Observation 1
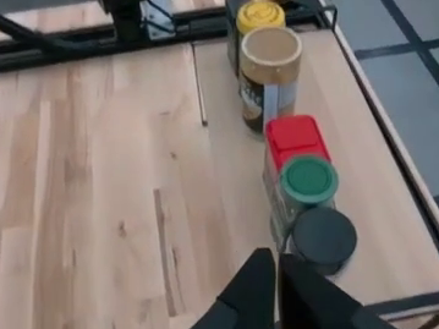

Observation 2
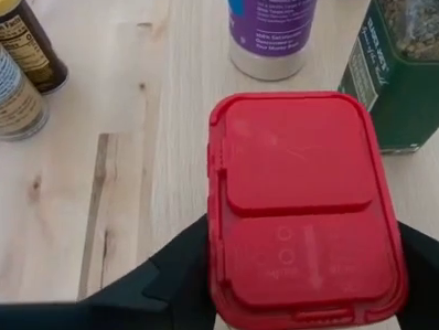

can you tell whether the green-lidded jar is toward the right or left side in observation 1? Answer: Right
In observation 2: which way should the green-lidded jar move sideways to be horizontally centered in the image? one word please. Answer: Left
